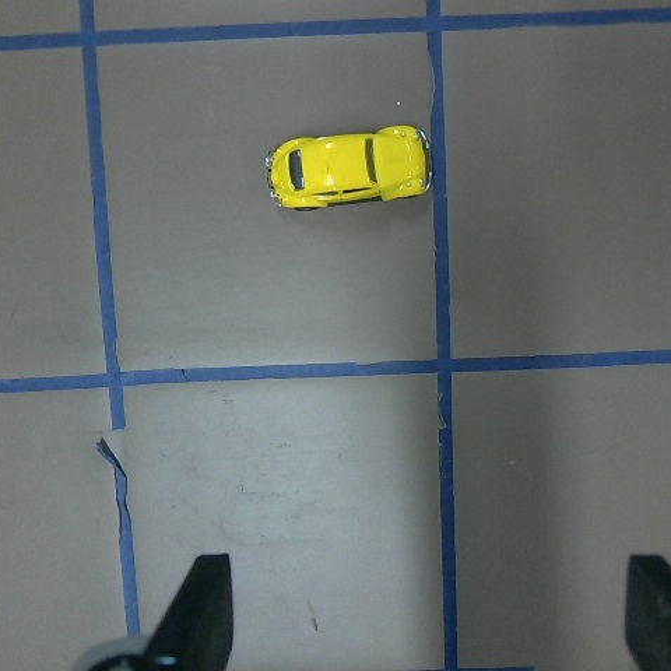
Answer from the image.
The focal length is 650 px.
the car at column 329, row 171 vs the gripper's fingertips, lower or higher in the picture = higher
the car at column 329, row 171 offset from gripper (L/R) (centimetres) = 4.4 left
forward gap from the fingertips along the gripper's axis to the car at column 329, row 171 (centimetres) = 28.0
